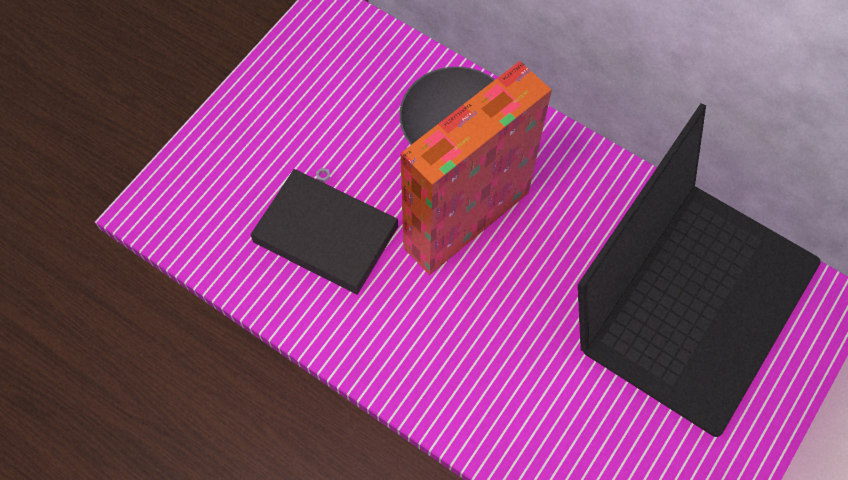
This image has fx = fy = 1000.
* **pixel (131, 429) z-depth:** 6.7 feet
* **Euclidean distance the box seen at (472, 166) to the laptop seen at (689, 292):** 1.3 feet
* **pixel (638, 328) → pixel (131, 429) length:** 3.7 feet
